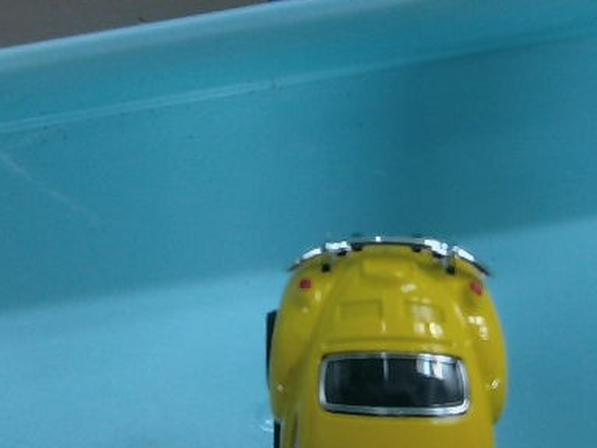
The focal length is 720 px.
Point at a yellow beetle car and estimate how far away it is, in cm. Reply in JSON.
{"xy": [384, 348], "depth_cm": 13.5}
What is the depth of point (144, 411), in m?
0.247
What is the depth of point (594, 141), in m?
0.234
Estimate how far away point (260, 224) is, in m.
0.235
